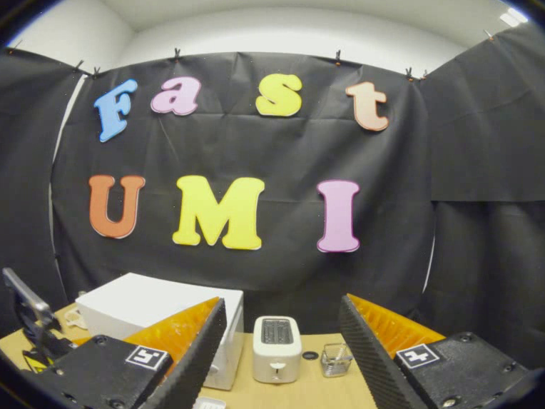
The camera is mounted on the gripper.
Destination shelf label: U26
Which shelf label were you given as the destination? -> Shelf label U26.
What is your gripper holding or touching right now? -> My gripper is open and doesn't appear to be holding anything.
which is nearer, the toaster located at x=277, y=348 or the spot at pixel x=252, y=335
Answer in a sentence. -> The nearer one is the toaster located at x=277, y=348.
What's nearer the camera in this picture, the spot at pixel x=134, y=163 or the spot at pixel x=101, y=328? Answer in a sentence. -> The spot at pixel x=101, y=328 is closer to the camera.
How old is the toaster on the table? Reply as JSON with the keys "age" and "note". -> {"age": null, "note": "I can't tell the toaster's age from the photo."}
camera to the spot at pixel x=253, y=303 distance pls
Tell me briefly. -> 824 mm.
From the camera, how far is the point located at x=150, y=308? Answer in a sentence. -> The depth is 446 mm.
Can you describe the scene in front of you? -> A light wooden tabletop stands in front of black curtains decorated with large colourful letters. On the table are a white toaster, a large white box-like object and a small wire holder. Two gripper fingers with orange parts reach in from the bottom of the view.
